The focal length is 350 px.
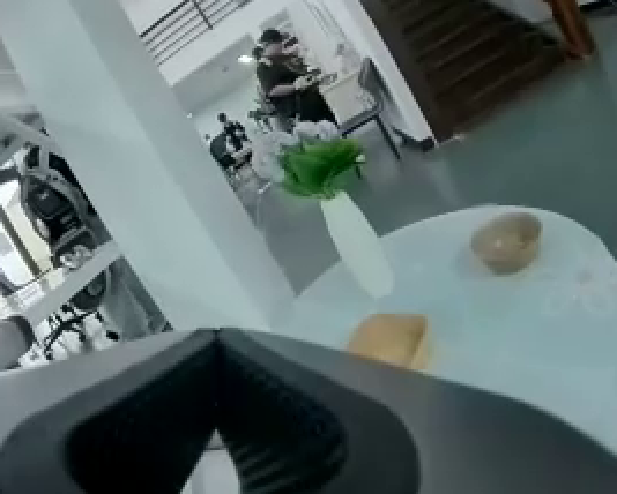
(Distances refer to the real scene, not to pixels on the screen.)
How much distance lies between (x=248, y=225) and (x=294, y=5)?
12.824 ft

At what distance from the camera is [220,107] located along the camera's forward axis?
5606 mm

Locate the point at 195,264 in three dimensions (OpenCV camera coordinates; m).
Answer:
(-0.229, 0.042, 0.702)

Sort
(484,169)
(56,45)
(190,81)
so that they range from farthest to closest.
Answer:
(190,81) > (484,169) > (56,45)

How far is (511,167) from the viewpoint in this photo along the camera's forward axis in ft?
5.73

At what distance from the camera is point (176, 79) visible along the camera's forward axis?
534.1 centimetres

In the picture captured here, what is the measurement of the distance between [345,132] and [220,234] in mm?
2165

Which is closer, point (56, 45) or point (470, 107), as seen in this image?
point (56, 45)

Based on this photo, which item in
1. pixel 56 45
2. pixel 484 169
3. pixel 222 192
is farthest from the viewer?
pixel 484 169

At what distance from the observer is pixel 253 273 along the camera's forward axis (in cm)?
79.9

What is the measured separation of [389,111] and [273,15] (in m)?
3.68

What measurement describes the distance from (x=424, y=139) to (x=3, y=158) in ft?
8.35

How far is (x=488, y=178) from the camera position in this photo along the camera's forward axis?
5.869 feet

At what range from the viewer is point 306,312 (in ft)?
2.52

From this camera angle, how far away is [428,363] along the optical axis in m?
0.51

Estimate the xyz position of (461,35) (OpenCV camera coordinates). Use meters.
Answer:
(1.510, -1.828, 2.831)

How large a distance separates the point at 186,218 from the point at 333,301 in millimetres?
348

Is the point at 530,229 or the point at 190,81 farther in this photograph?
the point at 190,81

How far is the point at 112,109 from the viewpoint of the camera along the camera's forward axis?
560 millimetres

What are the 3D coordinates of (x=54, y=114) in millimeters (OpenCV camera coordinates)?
(-528, -260, 563)

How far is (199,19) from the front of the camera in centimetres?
500.9

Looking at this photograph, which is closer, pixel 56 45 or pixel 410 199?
pixel 56 45

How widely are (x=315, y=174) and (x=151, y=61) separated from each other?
1.809 feet
